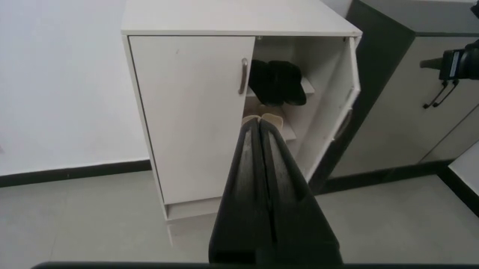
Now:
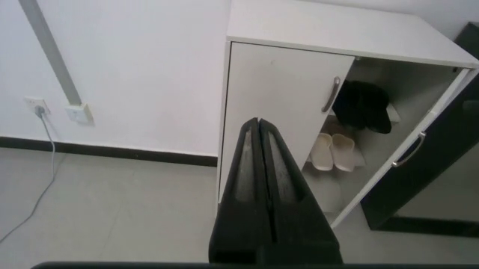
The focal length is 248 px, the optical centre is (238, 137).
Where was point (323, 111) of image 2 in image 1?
[240, 93]
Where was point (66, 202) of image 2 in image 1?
out of view
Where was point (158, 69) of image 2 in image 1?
[67, 77]
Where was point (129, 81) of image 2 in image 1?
[35, 94]
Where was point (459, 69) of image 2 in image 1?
[347, 38]
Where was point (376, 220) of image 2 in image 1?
[317, 186]
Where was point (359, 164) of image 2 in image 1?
[291, 137]
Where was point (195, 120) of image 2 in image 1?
[124, 125]
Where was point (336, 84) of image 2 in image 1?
[245, 66]
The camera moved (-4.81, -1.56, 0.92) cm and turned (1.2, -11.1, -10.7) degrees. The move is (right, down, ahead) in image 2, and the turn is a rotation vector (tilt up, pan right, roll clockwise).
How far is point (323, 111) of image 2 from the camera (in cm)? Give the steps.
In image 1: (240, 93)
Lens distortion: small
With the camera's turn undone = (240, 93) rotated by (-1.2, 11.1, 10.7) degrees = (296, 103)
Shift in x = 296 - 323 = -27 px
Pixels from centre = 296 - 238 = 58 px
Depth = (focal length × move right - pixels from centre × move ahead) / shift = (248 × (-4.81) - 58 × 0.92) / (-27) = (-1192.88 - 53.36) / (-27) = -1246.24 / (-27) = 46.2 cm
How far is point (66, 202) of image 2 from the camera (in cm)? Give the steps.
In image 1: out of view, so can't triangulate
Depth ≈ 81.0 cm
